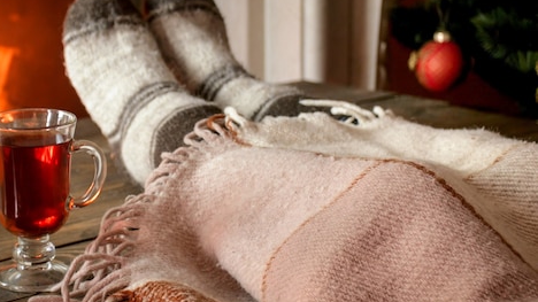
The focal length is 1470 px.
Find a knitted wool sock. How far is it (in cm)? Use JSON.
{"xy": [125, 80], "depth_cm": 154.3}
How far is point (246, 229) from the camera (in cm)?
118.4
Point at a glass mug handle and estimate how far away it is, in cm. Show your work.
Position in the image: (97, 173)
Edges: (86, 206), (92, 142)
Span in the image = √((92 - 86)² + (206 - 142)²) = 64 px
Physical span ≈ 5.4 cm
Distance from the camera = focal length · physical span / span in the image = 1470 · 5.4 / 64 = 124.0 cm
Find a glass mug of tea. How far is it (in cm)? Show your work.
Position in the image: (36, 188)
Edges: (33, 289), (40, 108)
Span in the image = √((40 - 33)² + (289 - 108)²) = 181 px
Physical span ≈ 14.8 cm
Distance from the camera = focal length · physical span / span in the image = 1470 · 14.8 / 181 = 120.2 cm
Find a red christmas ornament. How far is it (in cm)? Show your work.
Position in the image: (437, 63)
Edges: (428, 88), (448, 35)
Span in the image = √((448 - 428)² + (88 - 35)²) = 57 px
Physical span ≈ 7.5 cm
Distance from the camera = focal length · physical span / span in the image = 1470 · 7.5 / 57 = 193.4 cm
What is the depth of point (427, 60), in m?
1.925
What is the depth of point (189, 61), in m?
1.654
